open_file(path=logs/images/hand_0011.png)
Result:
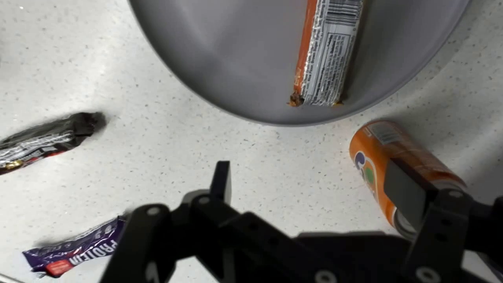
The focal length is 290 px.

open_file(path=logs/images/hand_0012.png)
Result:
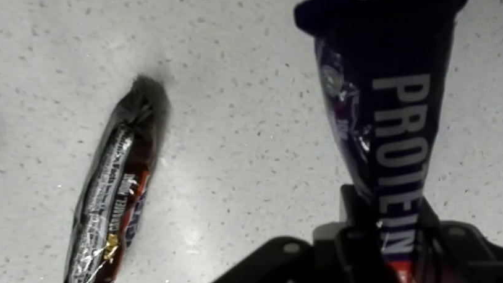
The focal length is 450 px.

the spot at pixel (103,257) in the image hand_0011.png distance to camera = 358 mm
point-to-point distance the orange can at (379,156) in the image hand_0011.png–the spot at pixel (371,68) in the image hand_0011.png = 78 mm
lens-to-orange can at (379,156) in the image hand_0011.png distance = 230 mm
